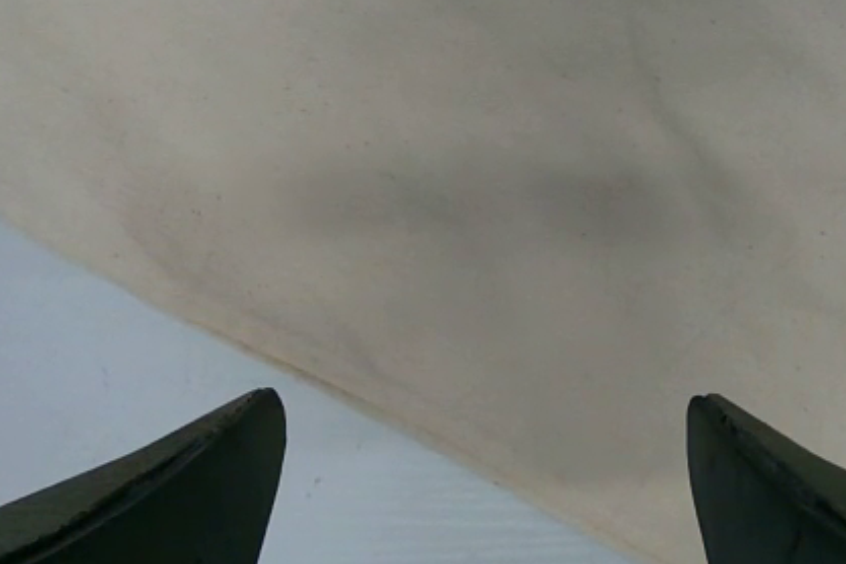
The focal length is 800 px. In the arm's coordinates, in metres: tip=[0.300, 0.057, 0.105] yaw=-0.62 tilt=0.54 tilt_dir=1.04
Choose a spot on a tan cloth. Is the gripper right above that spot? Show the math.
Tan cloth: at (532, 130)
Spot straight below the gripper: (517, 269)
Gap right in the picture ≈ 0.004 m
Gap up in the picture ≈ 0.040 m
Picture right, in the arm's axes = (cos(yaw), sin(yaw)) = (cos(-0.62), sin(-0.62)) = (0.814, -0.581)
Picture up, in the arm's axes = (-sin(yaw), cos(yaw)) = (0.581, 0.814)
Move = gap right × picture right + gap up × picture up = 0.004 × (0.814, -0.581) + 0.040 × (0.581, 0.814) = (0.026, 0.030) m
Goal = tip + move = (0.300, 0.057) + (0.026, 0.030) = (0.326, 0.087) m
Distance to move = √(0.026² + 0.030²) = 0.040 m
Lined up (within 0.02 m)? 0.040 ≥ 0.02, so no
